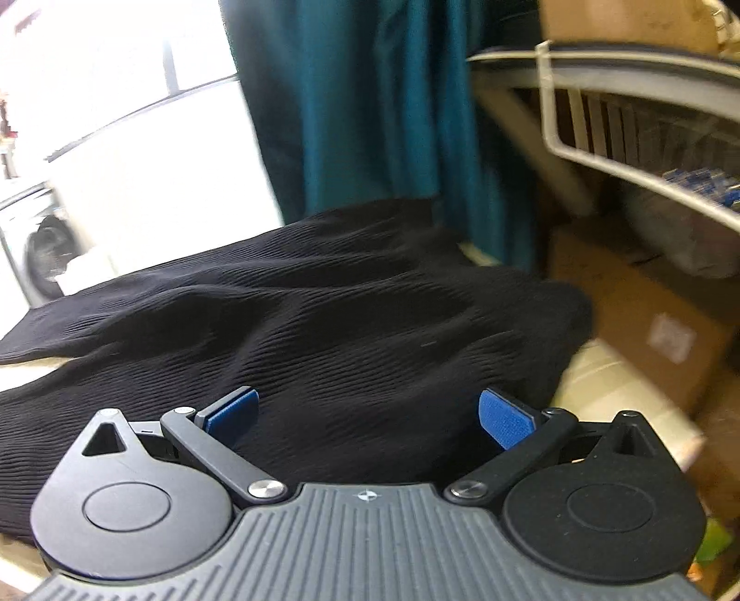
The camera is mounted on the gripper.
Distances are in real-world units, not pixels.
[INFO] dist point (x=447, y=109) to point (x=189, y=552): 19 in
[INFO] dist point (x=316, y=307) to point (x=672, y=291): 19 in
[INFO] point (x=582, y=231) camera range: 21 in
[INFO] point (x=317, y=241)/point (x=189, y=552) closer to camera: Point (x=189, y=552)
[INFO] farther item, point (x=558, y=271) vs point (x=447, y=109): Point (x=558, y=271)
[INFO] point (x=316, y=307) range from camera: 11 in
[INFO] d(point (x=317, y=241), point (x=558, y=271)): 18 in
